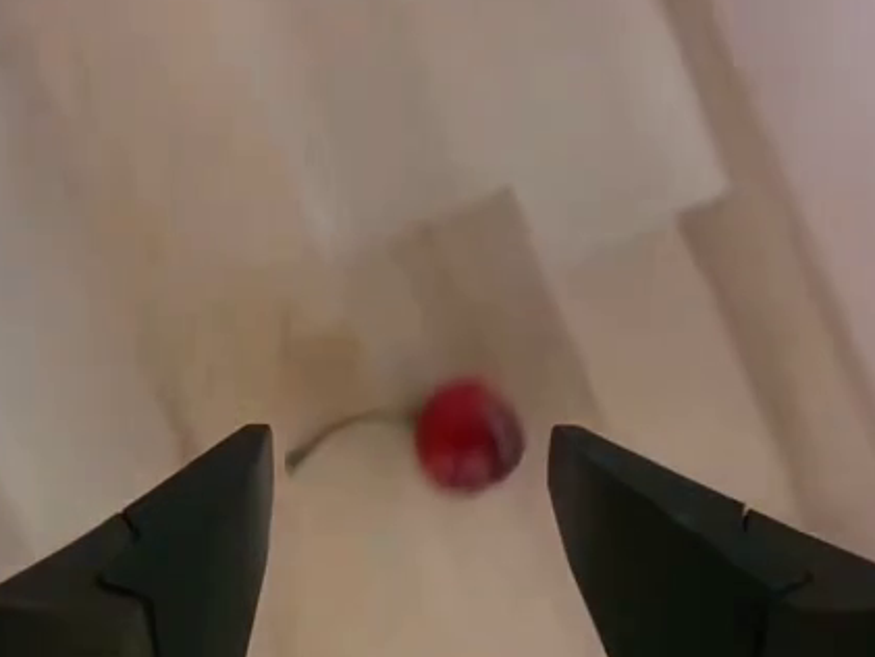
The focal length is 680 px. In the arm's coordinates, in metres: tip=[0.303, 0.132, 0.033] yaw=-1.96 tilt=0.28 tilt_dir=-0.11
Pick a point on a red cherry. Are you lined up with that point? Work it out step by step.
Red cherry: pixel (470, 435)
Where the gripper would land: (429, 415)
Gap right in the image ~ 0.009 m
Gap up in the image ~ -0.003 m
Image right, in the arm's axes = (cos(yaw), sin(yaw)) = (cos(-1.96), sin(-1.96)) = (-0.379, -0.925)
Image up, in the arm's axes = (-sin(yaw), cos(yaw)) = (0.925, -0.379)
Move = gap right * image right + gap up * image up = 0.009 * (-0.379, -0.925) + (-0.003) * (0.925, -0.379) = (-0.006, -0.007) m
Goal = tip + move = (0.303, 0.132) + (-0.006, -0.007) = (0.297, 0.125) m
Distance to move = sqrt((-0.006)**2 + (-0.007)**2) = 0.009 m
Lined up (within 0.02 m)? 0.009 < 0.02, so yes
